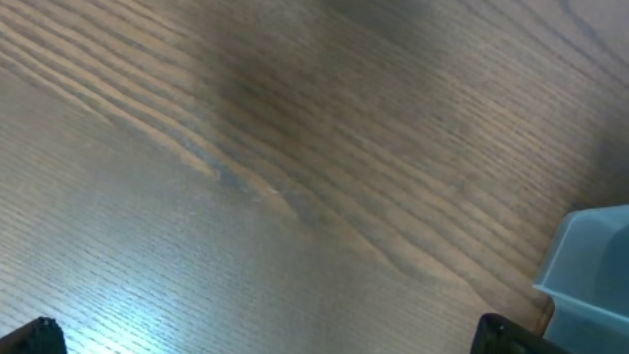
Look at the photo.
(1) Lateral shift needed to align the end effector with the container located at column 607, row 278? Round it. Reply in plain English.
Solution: Close to 19 cm right.
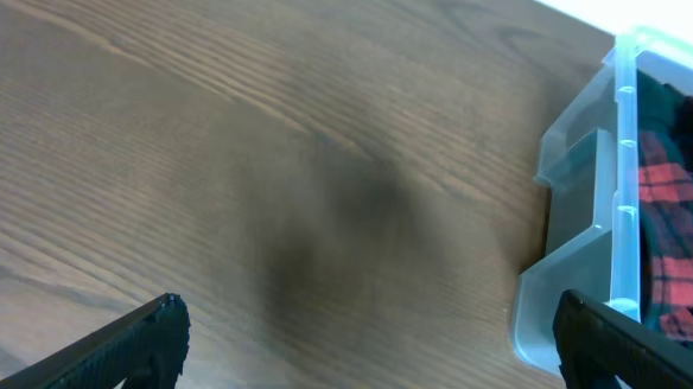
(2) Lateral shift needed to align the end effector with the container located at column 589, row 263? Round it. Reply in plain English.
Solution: Close to 15 cm right.
